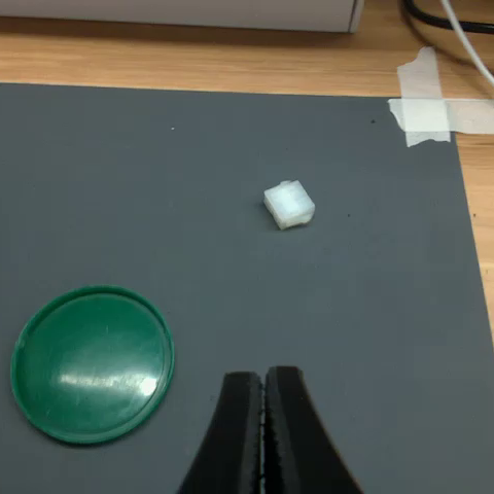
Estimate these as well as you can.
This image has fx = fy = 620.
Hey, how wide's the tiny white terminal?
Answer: 2.6 centimetres
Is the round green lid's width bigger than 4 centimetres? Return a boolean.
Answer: True
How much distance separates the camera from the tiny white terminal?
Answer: 38.3 centimetres
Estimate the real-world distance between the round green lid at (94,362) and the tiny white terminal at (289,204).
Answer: 14.8 centimetres
